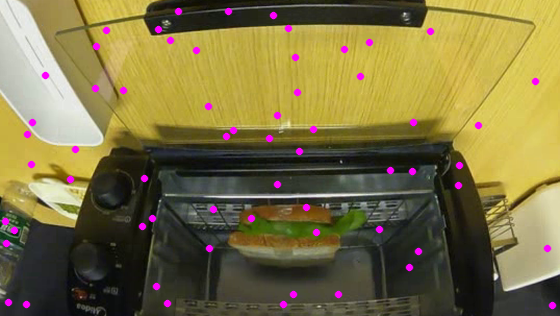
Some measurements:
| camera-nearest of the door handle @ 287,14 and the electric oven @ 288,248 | door handle |
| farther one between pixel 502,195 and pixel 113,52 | pixel 502,195 |
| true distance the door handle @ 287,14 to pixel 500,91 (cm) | 20 |
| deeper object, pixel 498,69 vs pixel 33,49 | pixel 498,69 |
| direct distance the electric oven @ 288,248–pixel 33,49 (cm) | 27 |
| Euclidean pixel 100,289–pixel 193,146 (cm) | 16 |
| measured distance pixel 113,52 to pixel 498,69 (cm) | 27 |
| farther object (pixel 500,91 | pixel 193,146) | pixel 193,146 |
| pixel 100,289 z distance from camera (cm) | 20 |
